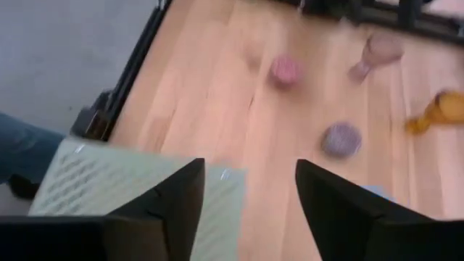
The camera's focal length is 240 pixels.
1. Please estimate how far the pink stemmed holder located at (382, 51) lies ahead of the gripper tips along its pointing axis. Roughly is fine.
0.36 m.
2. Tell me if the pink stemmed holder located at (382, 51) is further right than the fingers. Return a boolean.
True
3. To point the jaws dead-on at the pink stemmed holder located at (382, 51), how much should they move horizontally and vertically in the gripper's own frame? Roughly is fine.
Right: 0.27 m and up: 0.04 m.
